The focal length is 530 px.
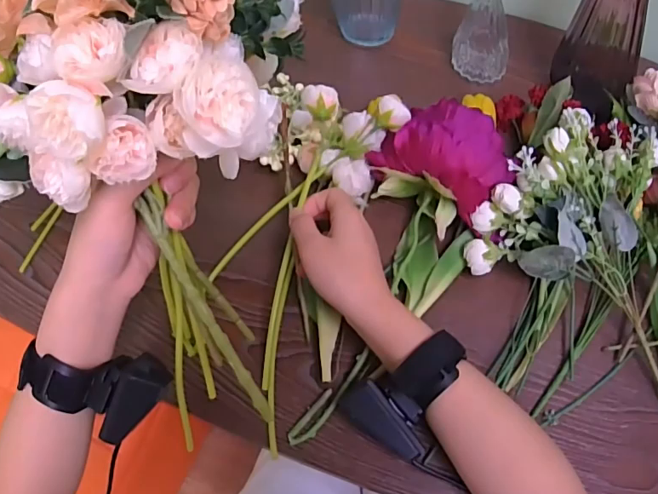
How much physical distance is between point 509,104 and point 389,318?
28.5 cm

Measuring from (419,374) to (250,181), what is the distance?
0.829ft

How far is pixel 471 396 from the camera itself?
336mm

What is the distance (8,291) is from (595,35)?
0.672m

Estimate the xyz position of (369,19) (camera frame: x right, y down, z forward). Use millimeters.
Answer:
(57, -259, 565)

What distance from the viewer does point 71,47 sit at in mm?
183

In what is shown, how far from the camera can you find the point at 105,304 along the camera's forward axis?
0.284 m

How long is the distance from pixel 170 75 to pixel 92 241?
4.49 inches

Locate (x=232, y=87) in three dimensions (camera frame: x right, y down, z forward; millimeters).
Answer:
(-37, -64, 202)

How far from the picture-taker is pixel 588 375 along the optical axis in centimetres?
40.1

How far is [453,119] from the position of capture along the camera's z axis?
1.398 ft

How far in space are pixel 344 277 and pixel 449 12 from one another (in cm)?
44.0

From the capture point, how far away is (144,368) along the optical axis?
312 mm

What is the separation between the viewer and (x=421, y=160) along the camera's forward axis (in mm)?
436

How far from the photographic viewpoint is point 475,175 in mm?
423

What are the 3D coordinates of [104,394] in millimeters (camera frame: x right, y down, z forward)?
(-143, 98, 309)

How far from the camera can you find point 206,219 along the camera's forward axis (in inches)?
19.21
